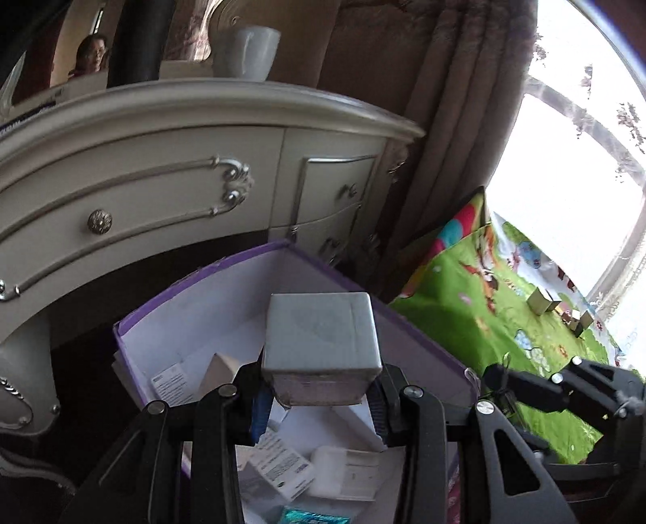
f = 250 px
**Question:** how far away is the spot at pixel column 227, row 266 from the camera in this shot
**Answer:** I'd estimate 10.9in.

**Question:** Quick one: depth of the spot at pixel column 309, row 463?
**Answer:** It's roughly 7.3in from the lens.

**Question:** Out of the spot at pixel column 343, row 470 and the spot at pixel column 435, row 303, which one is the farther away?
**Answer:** the spot at pixel column 435, row 303

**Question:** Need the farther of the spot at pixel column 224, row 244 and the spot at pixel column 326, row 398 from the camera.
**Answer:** The spot at pixel column 224, row 244 is further.

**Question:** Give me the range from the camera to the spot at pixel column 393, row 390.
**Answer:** The depth is 3.3in.

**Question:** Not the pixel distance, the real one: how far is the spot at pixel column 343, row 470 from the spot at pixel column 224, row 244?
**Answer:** About 12.5in.

